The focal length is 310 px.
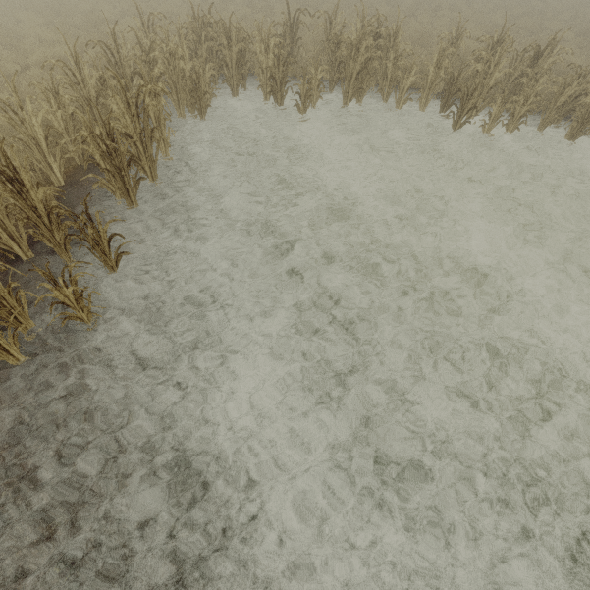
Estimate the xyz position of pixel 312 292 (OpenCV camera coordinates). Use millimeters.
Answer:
(285, -50, 5145)

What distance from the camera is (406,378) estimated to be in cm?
436

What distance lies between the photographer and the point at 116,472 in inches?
132

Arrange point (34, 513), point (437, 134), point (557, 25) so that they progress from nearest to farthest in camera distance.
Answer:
point (34, 513), point (437, 134), point (557, 25)

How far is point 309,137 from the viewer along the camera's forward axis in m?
8.32

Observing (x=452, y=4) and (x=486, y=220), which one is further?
(x=452, y=4)

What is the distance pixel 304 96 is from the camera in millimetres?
8351

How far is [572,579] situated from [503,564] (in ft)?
2.24

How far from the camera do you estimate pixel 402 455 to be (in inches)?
148

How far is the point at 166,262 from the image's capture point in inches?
206

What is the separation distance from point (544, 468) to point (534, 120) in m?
10.0

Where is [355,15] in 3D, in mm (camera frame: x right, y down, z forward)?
(2723, -12571, 14010)

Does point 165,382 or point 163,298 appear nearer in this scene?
point 165,382

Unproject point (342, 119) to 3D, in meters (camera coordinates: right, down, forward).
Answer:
(1.36, -5.10, 9.08)

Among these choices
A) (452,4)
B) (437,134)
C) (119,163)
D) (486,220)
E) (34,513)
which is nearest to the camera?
(34,513)

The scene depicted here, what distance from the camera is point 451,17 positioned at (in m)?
15.3

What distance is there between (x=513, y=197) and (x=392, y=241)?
358cm

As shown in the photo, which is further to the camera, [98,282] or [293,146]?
[293,146]

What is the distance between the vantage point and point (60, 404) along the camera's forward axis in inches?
147

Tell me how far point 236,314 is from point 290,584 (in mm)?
3104

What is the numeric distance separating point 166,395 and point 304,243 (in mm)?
3434

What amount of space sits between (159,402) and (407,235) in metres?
5.23

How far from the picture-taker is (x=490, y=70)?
826 cm
